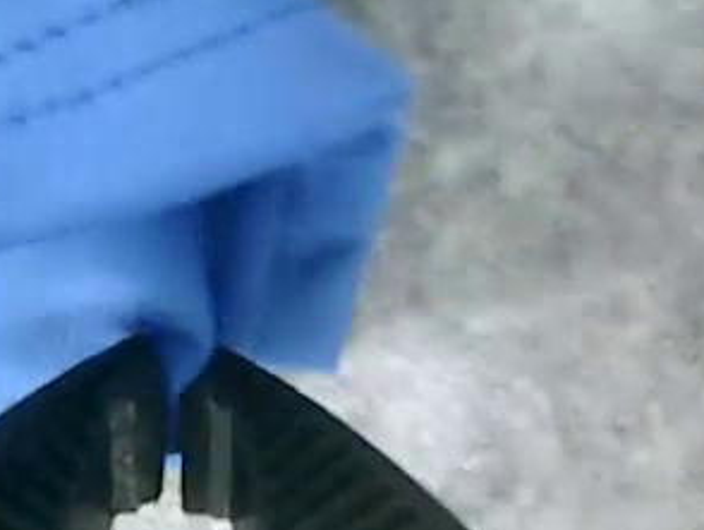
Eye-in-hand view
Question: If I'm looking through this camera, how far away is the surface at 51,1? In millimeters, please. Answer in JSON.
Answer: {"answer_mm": 97}

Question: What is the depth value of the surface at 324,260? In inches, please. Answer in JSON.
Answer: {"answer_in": 5.0}

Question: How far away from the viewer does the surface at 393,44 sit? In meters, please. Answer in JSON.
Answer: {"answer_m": 0.117}

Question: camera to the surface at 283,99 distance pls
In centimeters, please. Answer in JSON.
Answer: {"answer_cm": 10.3}

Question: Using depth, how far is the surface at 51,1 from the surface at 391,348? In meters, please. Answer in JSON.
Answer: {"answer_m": 0.065}

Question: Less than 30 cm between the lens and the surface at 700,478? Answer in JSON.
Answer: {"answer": true}

